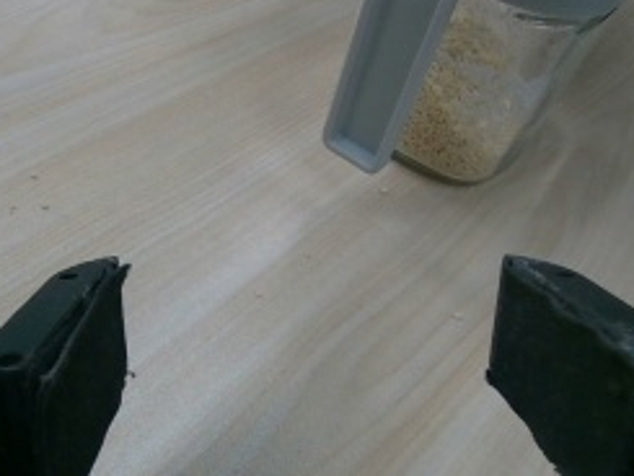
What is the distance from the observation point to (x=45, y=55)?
8.36 inches

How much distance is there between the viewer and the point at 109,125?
19.5cm

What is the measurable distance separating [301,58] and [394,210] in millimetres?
92

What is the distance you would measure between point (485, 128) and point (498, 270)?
4.7 centimetres

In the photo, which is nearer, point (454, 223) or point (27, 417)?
point (27, 417)

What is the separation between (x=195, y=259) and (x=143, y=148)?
5.2cm

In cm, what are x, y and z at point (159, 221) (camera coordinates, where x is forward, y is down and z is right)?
(17.2, -0.5, -5.0)

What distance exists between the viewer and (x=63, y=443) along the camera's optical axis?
6.6 cm

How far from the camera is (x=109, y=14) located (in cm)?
23.9

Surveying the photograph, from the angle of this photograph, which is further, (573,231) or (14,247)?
(573,231)

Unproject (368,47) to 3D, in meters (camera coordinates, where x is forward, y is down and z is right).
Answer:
(0.154, -0.051, 0.013)

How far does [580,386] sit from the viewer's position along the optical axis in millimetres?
80

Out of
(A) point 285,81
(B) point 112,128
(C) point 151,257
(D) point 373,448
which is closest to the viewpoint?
(D) point 373,448

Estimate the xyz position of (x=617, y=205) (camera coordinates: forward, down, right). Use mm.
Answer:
(223, -12, 113)

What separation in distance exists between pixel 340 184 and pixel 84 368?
0.452ft

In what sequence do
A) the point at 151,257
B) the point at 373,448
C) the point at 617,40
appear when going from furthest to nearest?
1. the point at 617,40
2. the point at 151,257
3. the point at 373,448

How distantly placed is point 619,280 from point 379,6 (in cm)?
12.4

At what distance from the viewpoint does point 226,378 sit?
0.144 meters

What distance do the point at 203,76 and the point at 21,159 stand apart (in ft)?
0.263

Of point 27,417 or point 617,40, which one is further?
point 617,40

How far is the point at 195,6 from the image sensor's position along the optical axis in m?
0.257

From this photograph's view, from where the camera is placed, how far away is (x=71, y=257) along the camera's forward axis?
157mm

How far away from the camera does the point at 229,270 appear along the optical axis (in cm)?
16.6
